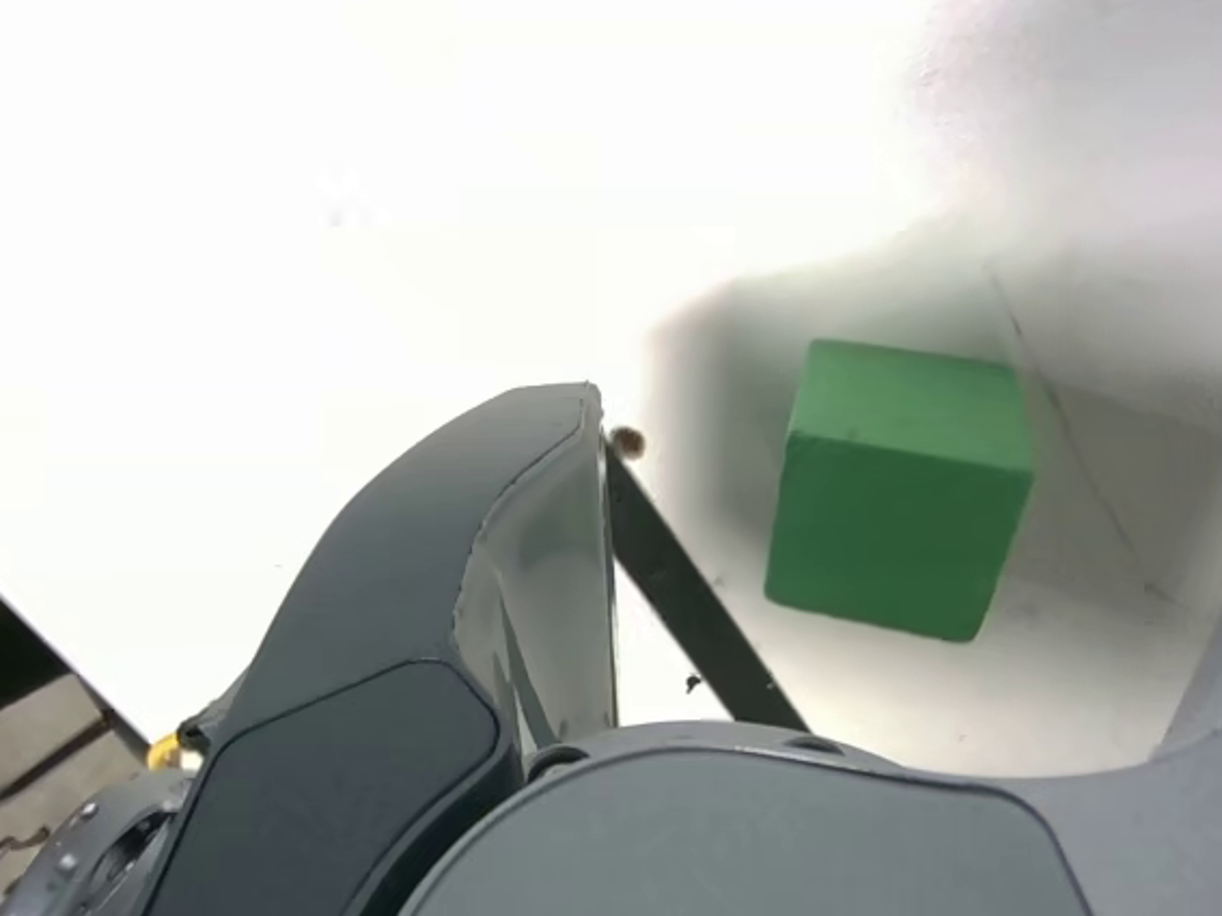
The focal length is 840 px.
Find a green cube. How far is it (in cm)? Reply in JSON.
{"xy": [906, 479], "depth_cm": 14.2}
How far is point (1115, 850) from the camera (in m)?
0.053
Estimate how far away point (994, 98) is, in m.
0.142
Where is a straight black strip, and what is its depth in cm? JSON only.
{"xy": [651, 554], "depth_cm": 22.2}
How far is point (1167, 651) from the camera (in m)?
0.187
